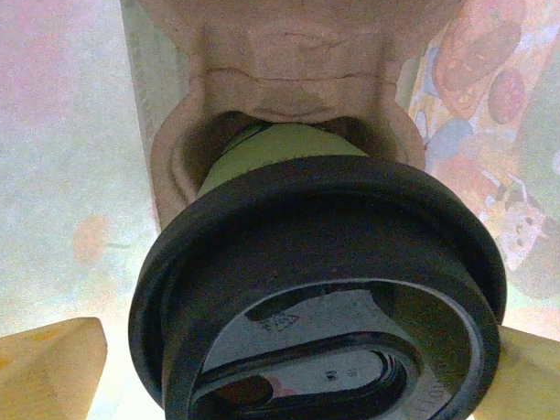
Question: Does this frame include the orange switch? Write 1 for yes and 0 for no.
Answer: 0

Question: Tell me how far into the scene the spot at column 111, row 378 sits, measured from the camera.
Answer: Around 0.297 meters.

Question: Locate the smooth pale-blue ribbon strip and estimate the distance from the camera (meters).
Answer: The camera can't see the smooth pale-blue ribbon strip from here.

